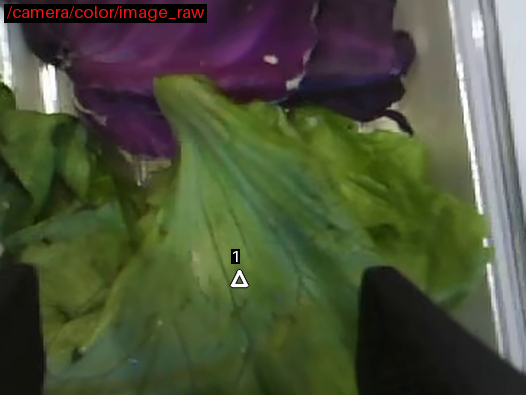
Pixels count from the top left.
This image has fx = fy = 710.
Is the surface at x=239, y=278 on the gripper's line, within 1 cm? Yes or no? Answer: no
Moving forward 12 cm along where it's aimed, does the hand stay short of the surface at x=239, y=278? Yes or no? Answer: no
